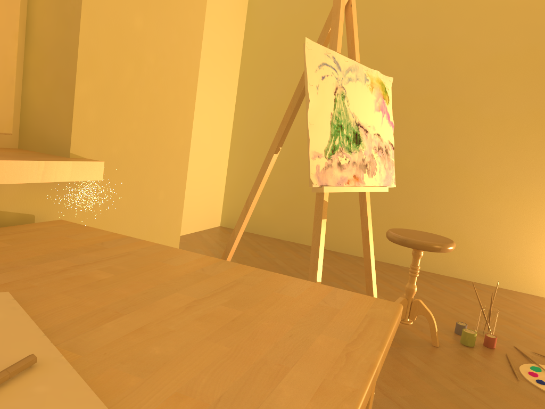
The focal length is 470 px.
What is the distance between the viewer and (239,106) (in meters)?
4.61

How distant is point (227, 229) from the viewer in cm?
466

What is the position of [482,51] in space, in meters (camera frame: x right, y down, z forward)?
(1.68, -1.23, 3.78)

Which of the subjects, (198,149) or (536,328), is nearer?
(536,328)

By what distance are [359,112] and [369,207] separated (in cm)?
59

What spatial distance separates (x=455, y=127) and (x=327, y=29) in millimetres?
1707

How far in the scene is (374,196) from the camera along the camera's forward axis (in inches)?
165

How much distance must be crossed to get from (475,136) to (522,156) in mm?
386

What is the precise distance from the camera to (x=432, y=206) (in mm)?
4009

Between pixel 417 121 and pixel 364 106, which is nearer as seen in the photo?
pixel 364 106

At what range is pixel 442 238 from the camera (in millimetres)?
2496

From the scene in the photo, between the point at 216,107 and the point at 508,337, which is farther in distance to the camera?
the point at 216,107

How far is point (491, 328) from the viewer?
2663mm

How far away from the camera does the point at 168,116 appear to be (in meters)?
1.27

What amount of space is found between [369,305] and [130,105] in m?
0.75

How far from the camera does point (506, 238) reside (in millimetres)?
3816

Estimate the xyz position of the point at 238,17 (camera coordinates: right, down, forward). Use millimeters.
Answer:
(-314, -1731, 4379)

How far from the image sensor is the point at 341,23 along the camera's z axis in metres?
2.61

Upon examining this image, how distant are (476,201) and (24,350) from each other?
3.96m

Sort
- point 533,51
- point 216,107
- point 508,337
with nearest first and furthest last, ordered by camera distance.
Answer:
point 508,337 → point 533,51 → point 216,107

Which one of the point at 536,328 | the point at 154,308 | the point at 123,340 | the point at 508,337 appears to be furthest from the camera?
the point at 536,328

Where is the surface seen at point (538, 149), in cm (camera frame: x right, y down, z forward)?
(208, -43, 369)

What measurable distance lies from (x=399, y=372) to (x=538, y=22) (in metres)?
3.02
